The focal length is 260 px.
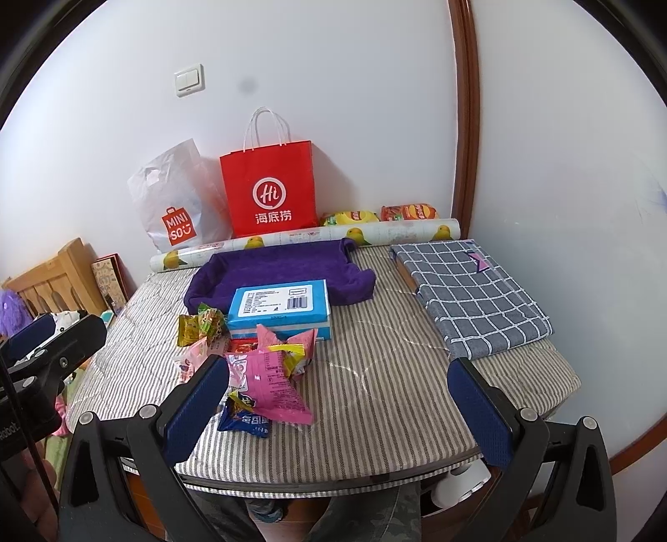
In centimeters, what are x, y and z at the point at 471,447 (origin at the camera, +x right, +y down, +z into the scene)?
(15.5, 19.1, 22.7)

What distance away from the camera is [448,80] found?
53.5 centimetres

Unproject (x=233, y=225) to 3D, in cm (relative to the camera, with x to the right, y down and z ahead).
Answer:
(-28.4, -15.7, 63.7)

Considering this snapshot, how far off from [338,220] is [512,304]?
1.603 feet

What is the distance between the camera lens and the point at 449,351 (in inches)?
13.76

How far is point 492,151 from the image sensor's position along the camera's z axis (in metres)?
0.559

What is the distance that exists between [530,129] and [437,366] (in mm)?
568

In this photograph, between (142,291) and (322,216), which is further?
(322,216)

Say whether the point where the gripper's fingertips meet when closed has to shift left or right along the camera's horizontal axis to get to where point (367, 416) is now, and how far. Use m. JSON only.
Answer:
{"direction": "right", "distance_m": 0.033}

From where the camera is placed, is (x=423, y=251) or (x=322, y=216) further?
(x=322, y=216)

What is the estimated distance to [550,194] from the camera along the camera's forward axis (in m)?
0.393

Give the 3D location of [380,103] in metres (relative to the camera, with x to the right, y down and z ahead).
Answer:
(0.116, -0.503, 0.581)

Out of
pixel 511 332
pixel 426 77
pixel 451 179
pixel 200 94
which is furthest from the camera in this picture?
pixel 451 179

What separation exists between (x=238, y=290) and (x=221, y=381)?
34.0 cm

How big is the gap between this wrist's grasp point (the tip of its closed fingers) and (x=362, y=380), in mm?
220

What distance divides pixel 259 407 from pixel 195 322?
195mm

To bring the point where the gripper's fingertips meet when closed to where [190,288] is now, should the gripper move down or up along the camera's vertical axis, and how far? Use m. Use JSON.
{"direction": "up", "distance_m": 0.028}

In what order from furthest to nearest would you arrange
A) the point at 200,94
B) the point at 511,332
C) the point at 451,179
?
the point at 451,179, the point at 200,94, the point at 511,332

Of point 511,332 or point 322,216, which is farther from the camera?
point 322,216

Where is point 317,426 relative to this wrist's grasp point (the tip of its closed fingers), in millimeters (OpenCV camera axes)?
(-27, 133, 143)

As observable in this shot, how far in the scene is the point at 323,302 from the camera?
1.252 ft

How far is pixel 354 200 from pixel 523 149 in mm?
509

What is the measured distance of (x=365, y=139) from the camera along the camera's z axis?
0.643 metres

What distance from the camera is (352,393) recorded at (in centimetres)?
31.0

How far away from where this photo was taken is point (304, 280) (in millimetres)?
533

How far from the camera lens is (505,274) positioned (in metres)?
0.469

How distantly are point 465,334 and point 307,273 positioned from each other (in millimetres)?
343
